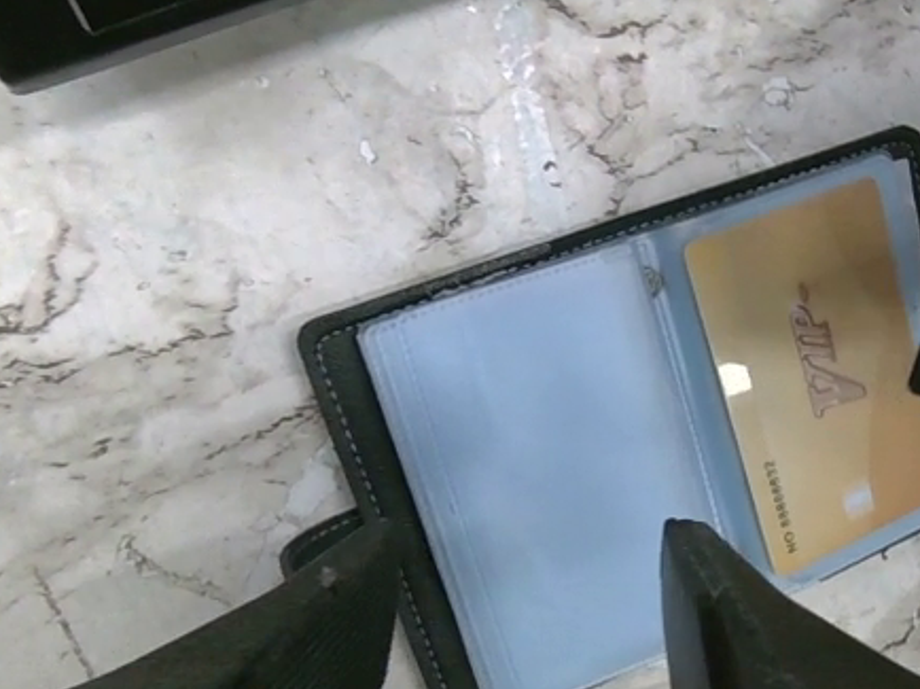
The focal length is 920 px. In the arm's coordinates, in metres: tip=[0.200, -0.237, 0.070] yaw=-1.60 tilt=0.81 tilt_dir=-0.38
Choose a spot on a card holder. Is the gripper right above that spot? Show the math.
Card holder: pixel (543, 425)
Going straight down, the gripper lands at: (456, 482)
Error right in the image ≈ 0.020 m
Error up in the image ≈ 0.012 m
Image right, in the arm's axes = (cos(yaw), sin(yaw)) = (cos(-1.60), sin(-1.60)) = (-0.029, -1.000)
Image up, in the arm's axes = (-sin(yaw), cos(yaw)) = (1.000, -0.029)
Move = error right · image right + error up · image up = 0.020 · (-0.029, -1.000) + 0.012 · (1.000, -0.029) = (0.011, -0.020) m
New position = tip + move = (0.200, -0.237) + (0.011, -0.020) = (0.211, -0.257) m
Distance to move = √(0.011² + (-0.020)²) = 0.023 m
Lined up (within 0.02 m)? 0.023 ≥ 0.02, so no
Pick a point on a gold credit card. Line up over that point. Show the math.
Gold credit card: pixel (793, 274)
Going straight down, the gripper lands at: (456, 482)
Error right in the image ≈ 0.080 m
Error up in the image ≈ 0.045 m
Image right, in the arm's axes = (cos(yaw), sin(yaw)) = (cos(-1.60), sin(-1.60)) = (-0.029, -1.000)
Image up, in the arm's axes = (-sin(yaw), cos(yaw)) = (1.000, -0.029)
Move = error right · image right + error up · image up = 0.080 · (-0.029, -1.000) + 0.045 · (1.000, -0.029) = (0.043, -0.081) m
New position = tip + move = (0.200, -0.237) + (0.043, -0.081) = (0.243, -0.318) m
Distance to move = √(0.043² + (-0.081)²) = 0.092 m
Lined up to begin with (within 0.02 m)? 0.092 ≥ 0.02, so no
